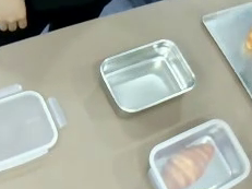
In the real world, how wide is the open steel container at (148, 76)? About 17.7 cm
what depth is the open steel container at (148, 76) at About 85.9 cm
